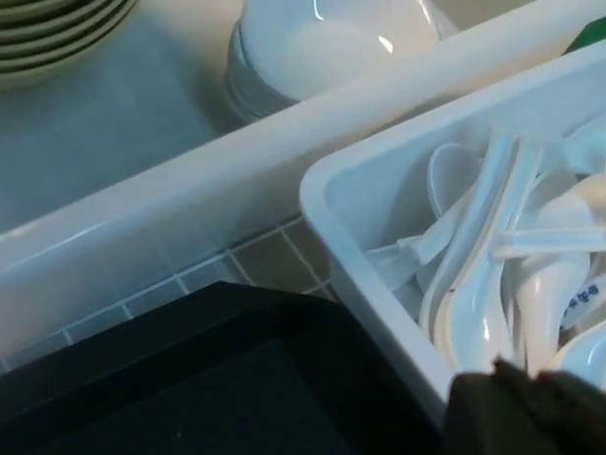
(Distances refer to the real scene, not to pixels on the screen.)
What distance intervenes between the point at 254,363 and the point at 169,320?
0.192 feet

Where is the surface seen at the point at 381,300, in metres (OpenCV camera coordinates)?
(0.039, 0.037, 0.466)

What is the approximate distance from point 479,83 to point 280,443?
24.4 centimetres

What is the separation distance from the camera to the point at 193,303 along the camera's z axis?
51.8 cm

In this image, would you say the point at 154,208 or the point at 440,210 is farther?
the point at 440,210

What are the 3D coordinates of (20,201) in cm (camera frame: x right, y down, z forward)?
(-18.4, -1.7, 56.9)

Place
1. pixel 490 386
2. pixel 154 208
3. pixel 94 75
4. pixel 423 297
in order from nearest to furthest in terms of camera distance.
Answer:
pixel 490 386, pixel 154 208, pixel 423 297, pixel 94 75

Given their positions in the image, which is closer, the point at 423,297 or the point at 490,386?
the point at 490,386

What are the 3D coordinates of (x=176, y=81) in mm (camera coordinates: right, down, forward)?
(-92, -107, 649)

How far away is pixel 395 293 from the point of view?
519 mm

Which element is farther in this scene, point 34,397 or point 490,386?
point 34,397

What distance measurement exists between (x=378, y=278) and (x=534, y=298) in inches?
3.36

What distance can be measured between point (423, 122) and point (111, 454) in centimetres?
26.0

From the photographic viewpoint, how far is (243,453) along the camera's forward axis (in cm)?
49.9

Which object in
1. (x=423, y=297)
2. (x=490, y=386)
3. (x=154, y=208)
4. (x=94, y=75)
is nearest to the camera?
(x=490, y=386)

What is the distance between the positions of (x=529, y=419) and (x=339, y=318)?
1.471ft

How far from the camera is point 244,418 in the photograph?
0.51 m

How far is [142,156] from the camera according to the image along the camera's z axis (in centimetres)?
60.5

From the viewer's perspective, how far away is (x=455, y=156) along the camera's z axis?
1.787 feet

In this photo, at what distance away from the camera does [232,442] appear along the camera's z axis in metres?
0.50

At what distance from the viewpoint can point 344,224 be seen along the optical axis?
0.54 metres

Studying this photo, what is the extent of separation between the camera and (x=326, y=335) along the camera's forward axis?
21.55 inches

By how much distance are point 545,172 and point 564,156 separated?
31 mm
